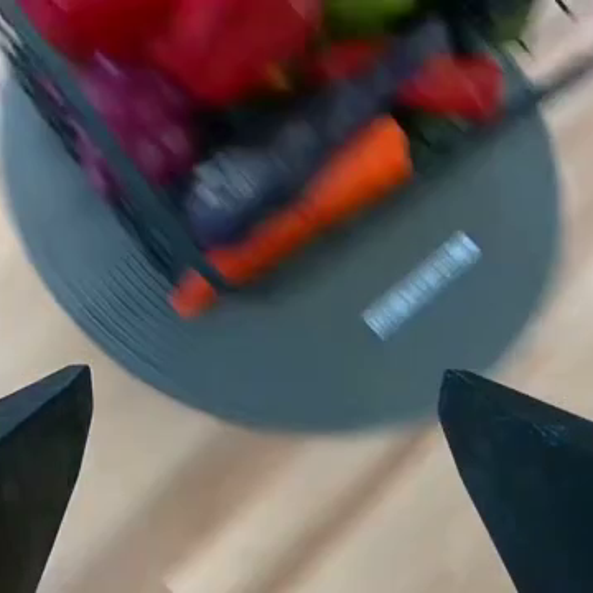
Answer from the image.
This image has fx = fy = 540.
Along the direction of approach, how far does the orange carrot located at (x=308, y=208) lie ahead of the tips? (Unit: millimetres) Answer in a sentence.
=> It's 158 millimeters.
Work out how far left or right the orange carrot located at (x=308, y=208) is from the claw. (Unit: millimetres) Reply in plain English.
=> 27 millimeters to the right to line up with the orange carrot located at (x=308, y=208).
How far vertically does the orange carrot located at (x=308, y=208) sit from the gripper's forward line, in the gripper's own frame? (Unit: millimetres) Tell me briefly.
=> Target offset 10 millimeters up.
